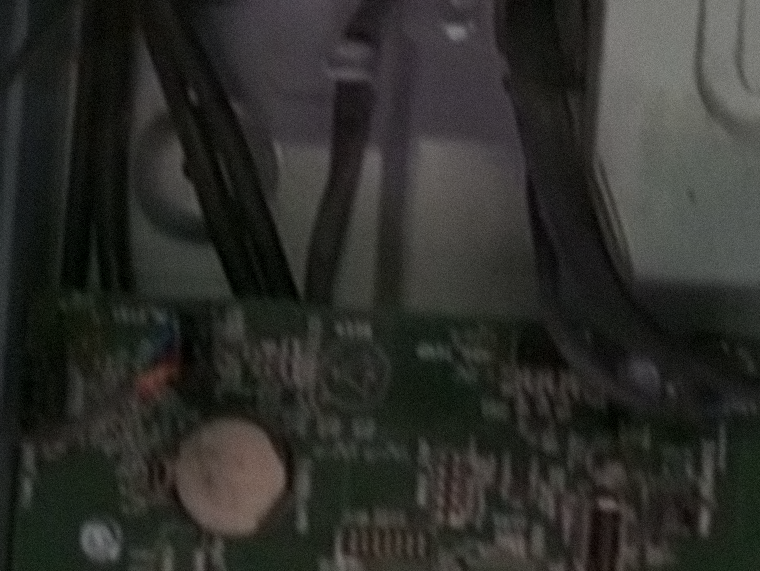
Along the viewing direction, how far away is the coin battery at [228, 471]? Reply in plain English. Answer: About 0.219m.
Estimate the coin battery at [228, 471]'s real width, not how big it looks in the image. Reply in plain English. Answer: Around 0.020m, I'd say.
